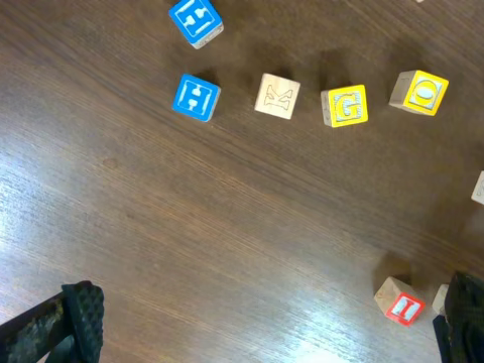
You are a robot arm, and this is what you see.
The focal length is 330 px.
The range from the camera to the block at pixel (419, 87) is 26.8 centimeters.
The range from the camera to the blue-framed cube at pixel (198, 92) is 26.1 centimeters.
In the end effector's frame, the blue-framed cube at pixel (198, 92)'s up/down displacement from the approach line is 2.2 centimeters up.
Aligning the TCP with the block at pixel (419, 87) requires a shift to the right.
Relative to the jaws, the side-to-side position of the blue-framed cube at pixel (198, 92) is 5.3 centimeters left.
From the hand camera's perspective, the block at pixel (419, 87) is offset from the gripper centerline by 2.4 centimeters up.
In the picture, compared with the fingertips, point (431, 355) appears lower.
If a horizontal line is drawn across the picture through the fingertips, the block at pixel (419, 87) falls above it.
